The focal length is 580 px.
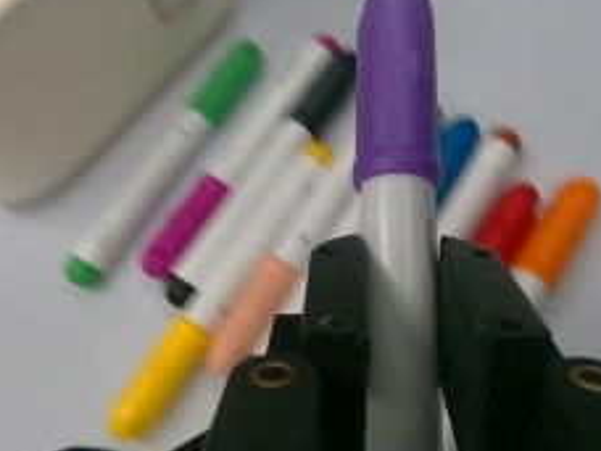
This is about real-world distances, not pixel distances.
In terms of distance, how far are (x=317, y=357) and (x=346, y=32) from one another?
0.785ft

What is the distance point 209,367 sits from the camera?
20.7 cm

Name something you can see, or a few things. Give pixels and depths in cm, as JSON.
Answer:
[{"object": "purple marker", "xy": [399, 122], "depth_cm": 11.1}]

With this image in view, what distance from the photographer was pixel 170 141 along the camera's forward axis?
258 millimetres

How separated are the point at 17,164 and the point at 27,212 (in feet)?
0.110

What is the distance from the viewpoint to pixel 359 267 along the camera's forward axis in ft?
0.300

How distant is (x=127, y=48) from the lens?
10.06 inches

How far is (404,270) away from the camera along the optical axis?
0.094m

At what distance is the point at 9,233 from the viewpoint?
0.272 meters

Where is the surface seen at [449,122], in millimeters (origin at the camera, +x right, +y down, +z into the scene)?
(62, -43, 236)

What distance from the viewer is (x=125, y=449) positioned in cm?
21.1

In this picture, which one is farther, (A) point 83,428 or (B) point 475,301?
(A) point 83,428

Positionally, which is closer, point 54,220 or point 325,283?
point 325,283

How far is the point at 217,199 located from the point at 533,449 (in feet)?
0.607

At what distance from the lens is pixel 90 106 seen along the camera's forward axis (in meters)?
0.257

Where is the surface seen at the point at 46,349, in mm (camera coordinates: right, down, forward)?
(-103, 51, 239)

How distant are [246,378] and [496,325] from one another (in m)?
0.032

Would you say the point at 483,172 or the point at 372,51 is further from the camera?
the point at 483,172
